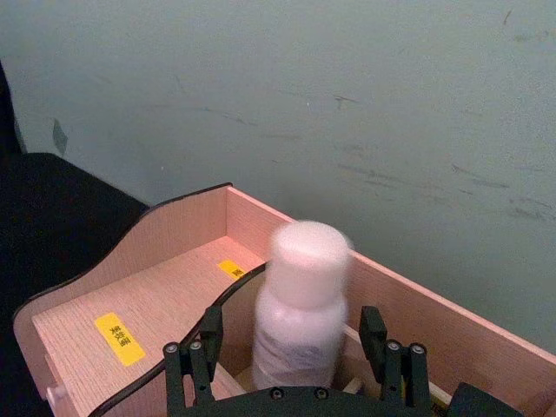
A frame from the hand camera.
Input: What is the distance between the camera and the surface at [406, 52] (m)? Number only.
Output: 0.258
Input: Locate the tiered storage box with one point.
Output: [156, 304]
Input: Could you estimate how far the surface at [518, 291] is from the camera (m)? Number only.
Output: 0.268
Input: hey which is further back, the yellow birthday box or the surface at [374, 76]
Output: no yellow birthday box visible
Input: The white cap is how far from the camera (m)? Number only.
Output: 0.144
